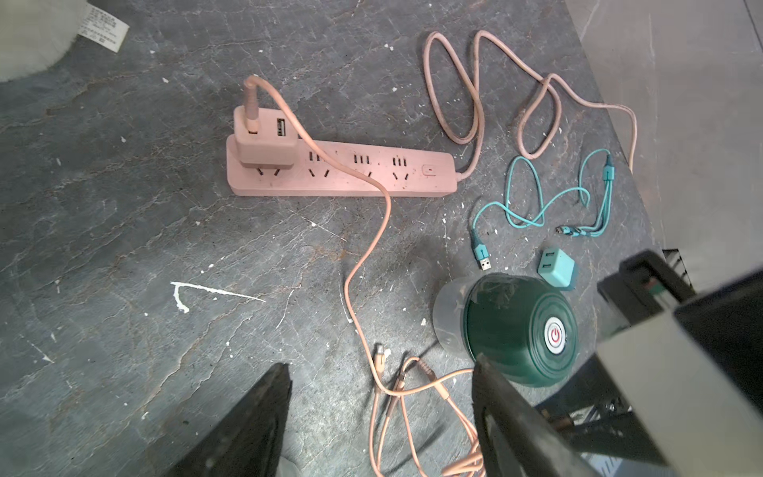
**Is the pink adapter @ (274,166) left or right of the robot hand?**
Left

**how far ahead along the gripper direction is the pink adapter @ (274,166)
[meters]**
0.151 meters

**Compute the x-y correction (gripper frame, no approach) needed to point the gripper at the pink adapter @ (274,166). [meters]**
0.086 meters left, 0.032 meters up

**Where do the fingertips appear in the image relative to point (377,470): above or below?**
Above

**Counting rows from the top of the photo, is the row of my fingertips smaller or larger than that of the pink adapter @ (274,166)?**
Larger

